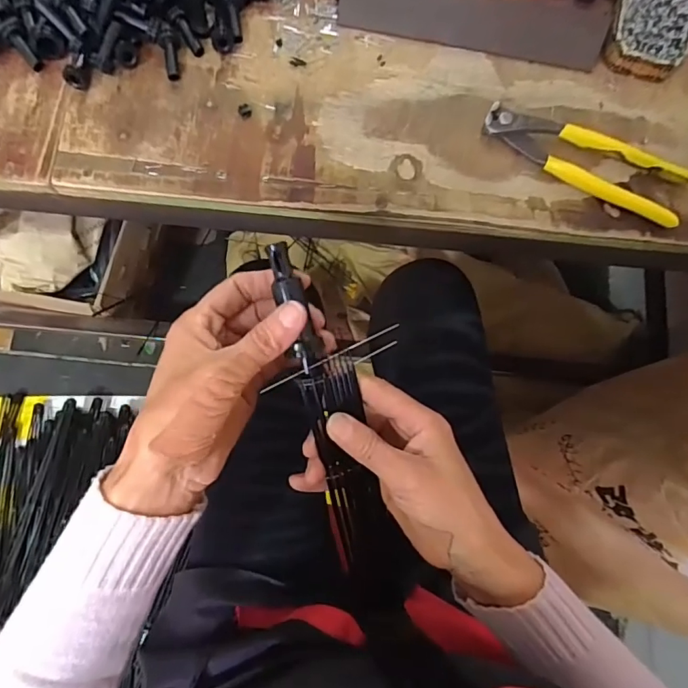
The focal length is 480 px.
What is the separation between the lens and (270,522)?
42.3 centimetres

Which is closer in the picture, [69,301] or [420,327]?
[420,327]

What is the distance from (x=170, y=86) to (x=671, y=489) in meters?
0.66

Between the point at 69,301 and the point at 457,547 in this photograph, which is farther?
the point at 69,301

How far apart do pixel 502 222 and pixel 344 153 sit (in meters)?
0.14

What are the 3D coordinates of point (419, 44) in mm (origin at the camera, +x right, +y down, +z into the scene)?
(64, -254, 425)

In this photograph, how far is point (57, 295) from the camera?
0.88m

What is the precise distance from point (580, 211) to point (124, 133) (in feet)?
1.20

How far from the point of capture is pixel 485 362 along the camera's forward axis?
0.46 m

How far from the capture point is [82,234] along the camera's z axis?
865mm

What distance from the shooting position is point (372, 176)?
15.41 inches

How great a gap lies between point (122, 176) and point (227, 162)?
0.269 feet

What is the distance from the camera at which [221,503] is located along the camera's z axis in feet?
1.41

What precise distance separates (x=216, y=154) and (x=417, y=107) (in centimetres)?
16.9

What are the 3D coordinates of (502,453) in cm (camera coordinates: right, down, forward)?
(15.2, 10.5, 46.9)

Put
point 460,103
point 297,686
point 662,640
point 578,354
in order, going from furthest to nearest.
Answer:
point 578,354 > point 662,640 > point 460,103 > point 297,686

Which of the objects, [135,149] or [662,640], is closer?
[135,149]

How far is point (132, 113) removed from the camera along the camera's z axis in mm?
391

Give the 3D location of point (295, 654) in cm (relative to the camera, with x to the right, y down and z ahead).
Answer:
(-4.0, 25.0, 38.1)

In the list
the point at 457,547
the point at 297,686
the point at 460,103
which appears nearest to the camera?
the point at 457,547

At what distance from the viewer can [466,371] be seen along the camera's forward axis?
1.472 ft

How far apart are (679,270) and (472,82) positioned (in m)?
0.70

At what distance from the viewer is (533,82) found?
1.369 feet
